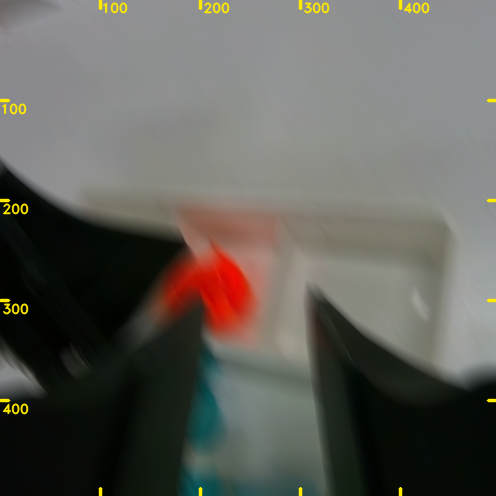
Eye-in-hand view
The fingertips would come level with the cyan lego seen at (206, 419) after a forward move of 8 millimetres.
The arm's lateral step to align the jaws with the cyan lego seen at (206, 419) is 39 millimetres to the left.
